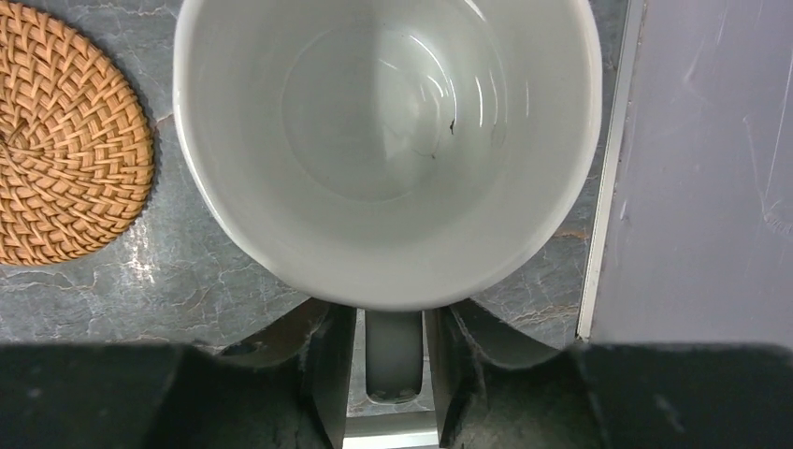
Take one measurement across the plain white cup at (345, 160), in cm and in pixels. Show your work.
Physical size ≈ 8.2 cm
Edges: (186, 160), (592, 160)
Size in pixels = 592 − 186 = 406 px
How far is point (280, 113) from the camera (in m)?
0.114
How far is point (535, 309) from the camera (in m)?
0.211
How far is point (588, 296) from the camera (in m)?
0.217
